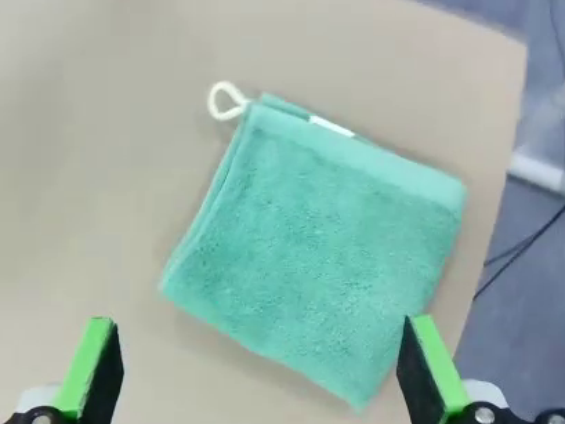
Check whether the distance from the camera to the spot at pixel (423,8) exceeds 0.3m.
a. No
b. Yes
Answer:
b.
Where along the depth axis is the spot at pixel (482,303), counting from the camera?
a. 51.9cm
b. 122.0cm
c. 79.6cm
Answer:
b.
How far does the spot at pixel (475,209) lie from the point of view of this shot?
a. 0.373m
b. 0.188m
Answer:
a.
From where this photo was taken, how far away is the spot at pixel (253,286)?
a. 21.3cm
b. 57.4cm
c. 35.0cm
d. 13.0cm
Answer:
c.
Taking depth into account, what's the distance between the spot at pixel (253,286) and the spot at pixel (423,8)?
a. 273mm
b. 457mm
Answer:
a.
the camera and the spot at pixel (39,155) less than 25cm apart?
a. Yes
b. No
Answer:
b.
